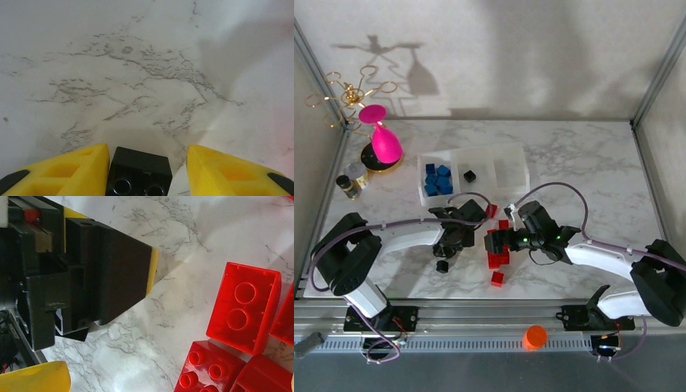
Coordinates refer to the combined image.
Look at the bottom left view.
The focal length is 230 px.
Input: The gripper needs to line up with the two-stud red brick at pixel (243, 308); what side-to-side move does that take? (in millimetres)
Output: 36 mm to the right.
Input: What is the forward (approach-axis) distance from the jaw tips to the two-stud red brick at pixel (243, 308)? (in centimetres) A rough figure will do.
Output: 5 cm.
